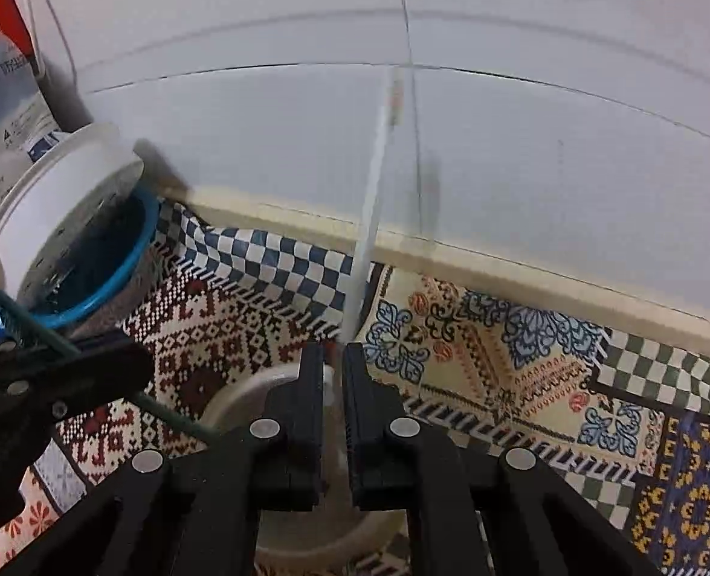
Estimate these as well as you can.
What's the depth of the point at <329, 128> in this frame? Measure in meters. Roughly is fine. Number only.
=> 0.22
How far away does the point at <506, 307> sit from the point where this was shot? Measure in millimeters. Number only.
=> 247
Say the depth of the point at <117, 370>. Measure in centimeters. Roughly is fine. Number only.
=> 10
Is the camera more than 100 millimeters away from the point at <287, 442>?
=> Nope.
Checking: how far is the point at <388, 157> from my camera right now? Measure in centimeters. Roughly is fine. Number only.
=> 22
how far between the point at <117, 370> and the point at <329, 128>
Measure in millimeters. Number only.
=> 187
